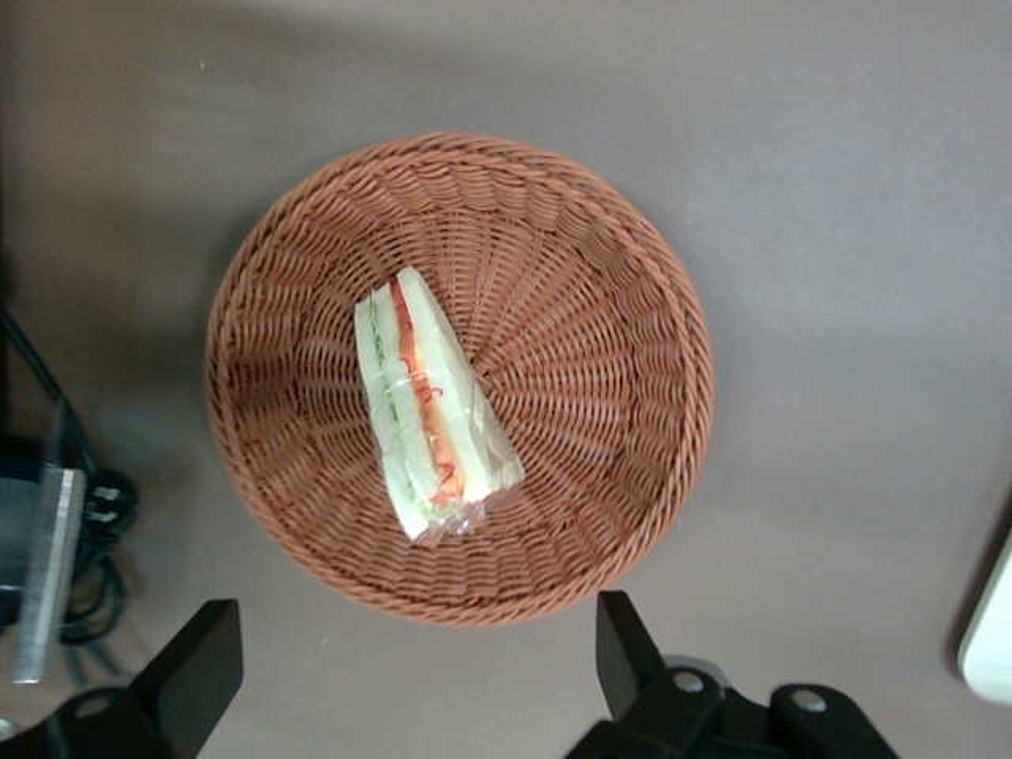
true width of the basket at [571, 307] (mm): 288
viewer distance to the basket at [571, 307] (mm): 374
